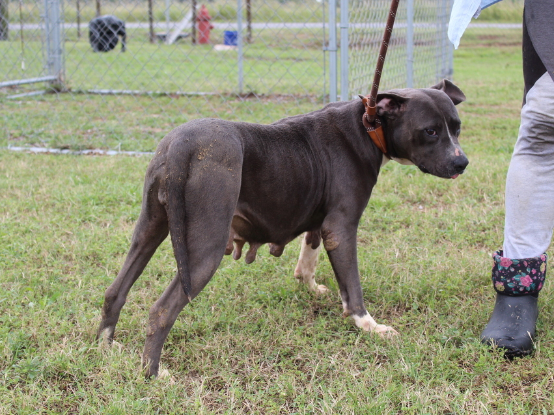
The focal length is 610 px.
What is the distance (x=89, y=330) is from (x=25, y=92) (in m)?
7.47

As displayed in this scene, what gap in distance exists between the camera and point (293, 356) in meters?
2.49

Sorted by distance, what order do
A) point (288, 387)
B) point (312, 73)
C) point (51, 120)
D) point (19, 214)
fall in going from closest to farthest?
point (288, 387), point (19, 214), point (51, 120), point (312, 73)

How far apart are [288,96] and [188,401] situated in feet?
22.6

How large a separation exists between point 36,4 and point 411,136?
6403mm

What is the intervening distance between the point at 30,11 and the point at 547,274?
24.4 ft

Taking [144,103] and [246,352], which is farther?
[144,103]

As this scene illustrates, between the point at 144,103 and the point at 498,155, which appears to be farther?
the point at 144,103

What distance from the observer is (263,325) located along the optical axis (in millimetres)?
2733

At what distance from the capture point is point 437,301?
290 cm

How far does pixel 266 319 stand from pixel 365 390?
2.33ft

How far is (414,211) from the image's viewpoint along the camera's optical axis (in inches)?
162

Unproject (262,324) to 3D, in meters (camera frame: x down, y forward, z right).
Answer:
(0.53, 2.74, -0.06)

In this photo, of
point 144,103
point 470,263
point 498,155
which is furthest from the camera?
point 144,103

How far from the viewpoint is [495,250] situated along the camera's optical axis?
3.48 metres

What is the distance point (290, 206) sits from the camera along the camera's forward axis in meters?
2.54

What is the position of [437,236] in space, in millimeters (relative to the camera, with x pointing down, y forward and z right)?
(177, 3700, 977)

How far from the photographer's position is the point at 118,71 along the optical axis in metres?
11.2

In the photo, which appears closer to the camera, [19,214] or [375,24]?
[19,214]

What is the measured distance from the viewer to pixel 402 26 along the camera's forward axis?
8146 millimetres

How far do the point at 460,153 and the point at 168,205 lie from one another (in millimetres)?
1264

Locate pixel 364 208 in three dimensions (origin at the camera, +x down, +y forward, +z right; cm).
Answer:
(0, 271, 39)

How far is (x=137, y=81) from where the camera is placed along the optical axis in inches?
404
